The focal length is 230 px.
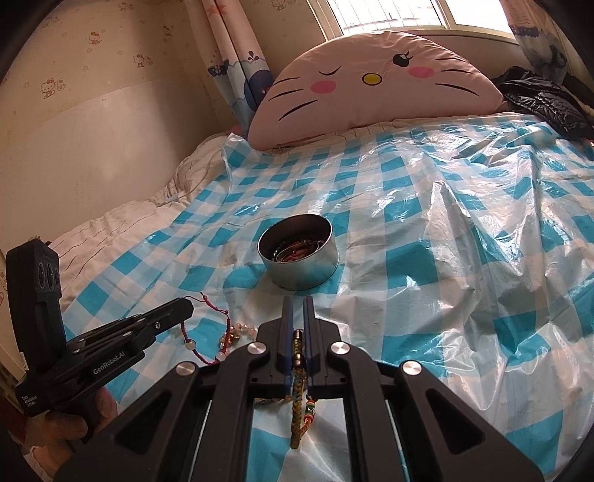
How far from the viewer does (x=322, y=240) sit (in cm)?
30.8

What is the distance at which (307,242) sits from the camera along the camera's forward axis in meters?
0.326

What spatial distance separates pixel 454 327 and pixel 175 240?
54.1 centimetres

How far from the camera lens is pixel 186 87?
0.934 metres

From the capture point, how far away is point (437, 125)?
0.560 m

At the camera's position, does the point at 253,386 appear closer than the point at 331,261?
Yes

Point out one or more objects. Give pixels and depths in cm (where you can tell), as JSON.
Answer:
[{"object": "braided green-and-yellow cord bracelet", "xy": [297, 393]}, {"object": "round metal tin", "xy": [302, 276], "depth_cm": 26.7}, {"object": "white quilt", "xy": [111, 229], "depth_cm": 44.6}, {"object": "red cord bracelet", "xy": [202, 356]}]

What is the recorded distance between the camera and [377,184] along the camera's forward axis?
1.350 ft

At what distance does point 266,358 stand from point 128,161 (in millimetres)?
996

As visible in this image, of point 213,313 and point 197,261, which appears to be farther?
point 197,261

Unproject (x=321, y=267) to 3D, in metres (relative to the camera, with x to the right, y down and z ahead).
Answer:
(0.027, 0.021, 0.267)

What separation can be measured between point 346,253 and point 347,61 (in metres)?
0.816

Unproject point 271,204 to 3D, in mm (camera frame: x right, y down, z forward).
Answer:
(-61, -103, 513)

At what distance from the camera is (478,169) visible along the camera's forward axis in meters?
0.342

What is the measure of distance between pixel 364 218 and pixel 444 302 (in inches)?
7.18

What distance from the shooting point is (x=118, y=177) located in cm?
65.0

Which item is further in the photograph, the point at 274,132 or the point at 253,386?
the point at 274,132

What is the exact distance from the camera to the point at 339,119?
77.8cm
